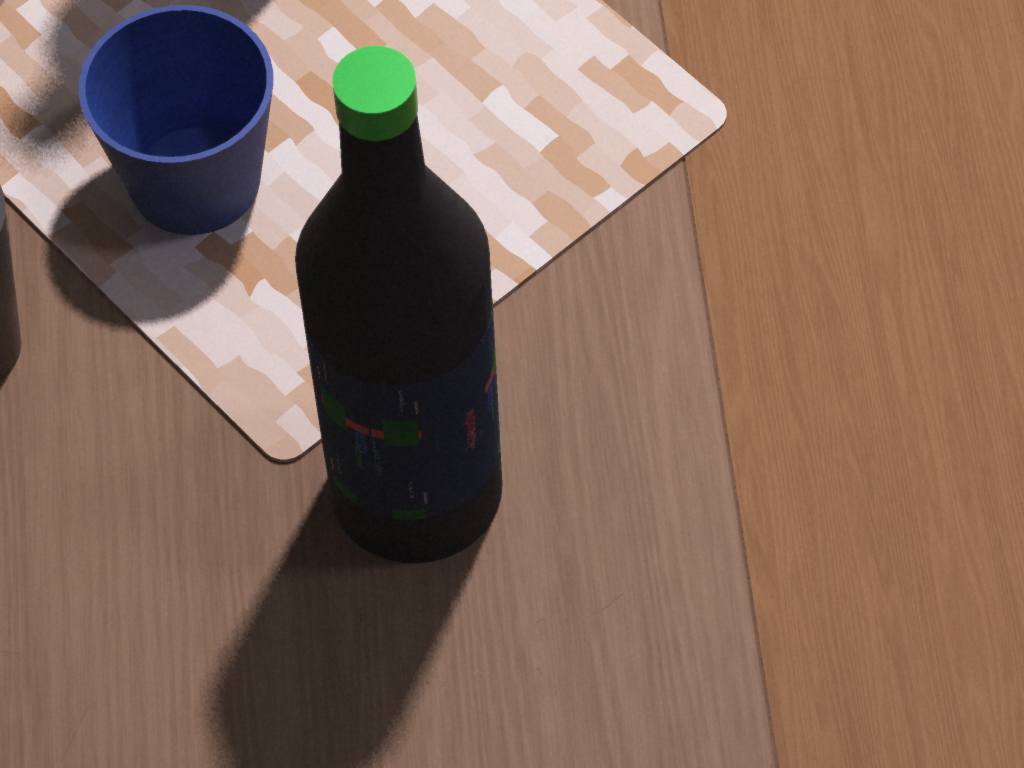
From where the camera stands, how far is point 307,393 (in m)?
1.401

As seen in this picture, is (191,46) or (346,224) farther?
(191,46)

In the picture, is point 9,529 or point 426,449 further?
point 9,529

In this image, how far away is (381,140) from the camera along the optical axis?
112.8 centimetres

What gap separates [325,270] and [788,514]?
3.440 ft

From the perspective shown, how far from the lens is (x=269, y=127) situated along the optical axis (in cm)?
147.6

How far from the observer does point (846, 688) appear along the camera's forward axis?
212.9cm

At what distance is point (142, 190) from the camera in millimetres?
1411

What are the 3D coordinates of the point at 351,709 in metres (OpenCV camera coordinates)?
(-0.068, 0.138, 1.323)

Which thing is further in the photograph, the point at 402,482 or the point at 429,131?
the point at 429,131

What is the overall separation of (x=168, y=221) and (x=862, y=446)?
89.8 cm

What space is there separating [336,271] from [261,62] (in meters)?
0.243

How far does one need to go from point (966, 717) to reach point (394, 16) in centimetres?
81.5

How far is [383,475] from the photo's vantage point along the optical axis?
1293 millimetres

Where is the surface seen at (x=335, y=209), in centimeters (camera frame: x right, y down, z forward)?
(-6.7, -6.6, 118.0)

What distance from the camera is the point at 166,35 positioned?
4.681 ft

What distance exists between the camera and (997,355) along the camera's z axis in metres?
2.262

